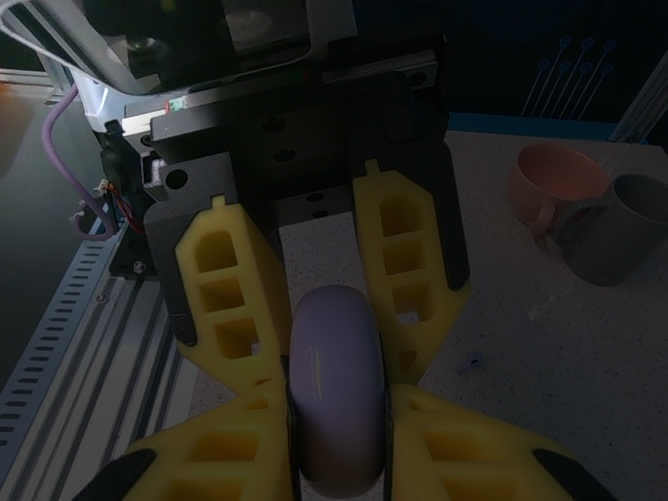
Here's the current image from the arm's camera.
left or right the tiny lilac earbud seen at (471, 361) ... Right
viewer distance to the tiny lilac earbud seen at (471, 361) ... 0.415m
